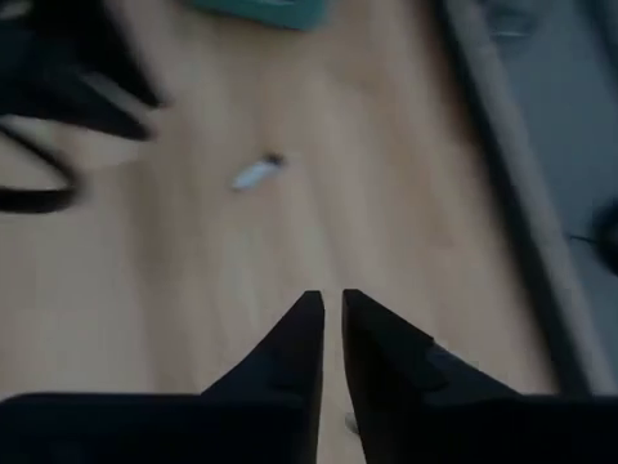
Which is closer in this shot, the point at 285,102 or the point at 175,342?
the point at 175,342

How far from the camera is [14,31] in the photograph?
13.5cm

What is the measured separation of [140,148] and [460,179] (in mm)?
248

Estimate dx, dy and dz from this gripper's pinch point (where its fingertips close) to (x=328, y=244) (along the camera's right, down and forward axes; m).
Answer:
(0.010, -0.010, 0.203)

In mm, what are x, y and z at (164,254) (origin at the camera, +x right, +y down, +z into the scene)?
(-106, 16, 301)

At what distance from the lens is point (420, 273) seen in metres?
0.314

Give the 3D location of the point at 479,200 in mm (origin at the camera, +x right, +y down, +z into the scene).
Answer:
(130, -24, 328)

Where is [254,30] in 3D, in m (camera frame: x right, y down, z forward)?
(-0.045, -0.166, 0.342)

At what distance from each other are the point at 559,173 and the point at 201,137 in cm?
125.2

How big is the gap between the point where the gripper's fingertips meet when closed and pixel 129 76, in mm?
161

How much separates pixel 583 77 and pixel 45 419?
64.70 inches

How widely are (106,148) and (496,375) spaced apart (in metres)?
0.333

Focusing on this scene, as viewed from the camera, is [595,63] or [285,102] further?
[595,63]

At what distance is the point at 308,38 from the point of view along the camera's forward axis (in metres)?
0.345

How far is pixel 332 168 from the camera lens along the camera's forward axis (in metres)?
0.324

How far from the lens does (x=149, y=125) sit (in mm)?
319

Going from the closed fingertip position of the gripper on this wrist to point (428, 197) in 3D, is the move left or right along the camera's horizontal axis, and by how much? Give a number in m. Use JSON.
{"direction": "right", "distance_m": 0.086}

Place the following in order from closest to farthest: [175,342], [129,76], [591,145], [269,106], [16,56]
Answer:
1. [16,56]
2. [129,76]
3. [175,342]
4. [269,106]
5. [591,145]

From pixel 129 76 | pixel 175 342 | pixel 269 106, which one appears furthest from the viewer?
pixel 269 106

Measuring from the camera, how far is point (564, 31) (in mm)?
1366

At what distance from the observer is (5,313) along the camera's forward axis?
0.930 ft

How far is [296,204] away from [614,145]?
1370mm

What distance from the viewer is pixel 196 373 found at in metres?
0.287

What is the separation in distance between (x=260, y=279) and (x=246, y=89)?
0.495ft

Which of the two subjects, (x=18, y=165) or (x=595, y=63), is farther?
(x=595, y=63)

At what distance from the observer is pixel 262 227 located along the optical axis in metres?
0.311

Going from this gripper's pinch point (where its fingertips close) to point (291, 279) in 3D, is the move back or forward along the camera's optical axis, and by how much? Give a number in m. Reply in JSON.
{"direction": "forward", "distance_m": 0.196}
